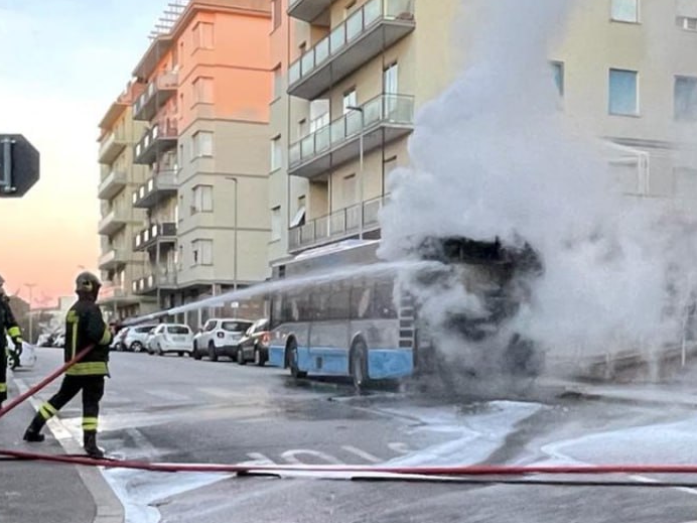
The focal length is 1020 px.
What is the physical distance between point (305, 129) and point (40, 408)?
30649 millimetres

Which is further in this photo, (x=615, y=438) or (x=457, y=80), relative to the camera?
(x=457, y=80)

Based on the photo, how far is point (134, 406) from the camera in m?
14.3

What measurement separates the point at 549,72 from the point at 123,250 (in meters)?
68.8

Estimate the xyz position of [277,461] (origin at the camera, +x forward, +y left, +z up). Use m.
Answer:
(9.13, 0.63, -1.77)

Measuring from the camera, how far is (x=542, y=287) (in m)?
14.3

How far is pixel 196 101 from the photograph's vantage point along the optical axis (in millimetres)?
56559

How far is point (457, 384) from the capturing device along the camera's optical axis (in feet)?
50.5

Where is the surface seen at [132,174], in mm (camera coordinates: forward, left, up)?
(78471, 16475, 6620)

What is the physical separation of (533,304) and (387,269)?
2.30 m

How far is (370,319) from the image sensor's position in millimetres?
16346

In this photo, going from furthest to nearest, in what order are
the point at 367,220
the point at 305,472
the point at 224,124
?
the point at 224,124 → the point at 367,220 → the point at 305,472

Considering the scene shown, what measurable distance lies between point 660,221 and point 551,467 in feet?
24.5

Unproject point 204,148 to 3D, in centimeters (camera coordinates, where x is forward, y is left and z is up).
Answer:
(5647, 789, 622)

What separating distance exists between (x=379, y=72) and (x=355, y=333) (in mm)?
16848

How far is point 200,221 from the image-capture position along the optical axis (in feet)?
186

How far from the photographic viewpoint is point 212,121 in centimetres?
5638

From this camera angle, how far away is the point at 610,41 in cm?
1916

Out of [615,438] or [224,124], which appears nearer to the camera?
[615,438]

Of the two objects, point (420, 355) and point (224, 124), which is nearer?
point (420, 355)

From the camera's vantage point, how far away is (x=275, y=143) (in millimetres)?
43549

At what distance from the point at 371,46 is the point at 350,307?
641 inches

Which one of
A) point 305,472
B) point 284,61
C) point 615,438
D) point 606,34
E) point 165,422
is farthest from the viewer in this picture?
point 284,61
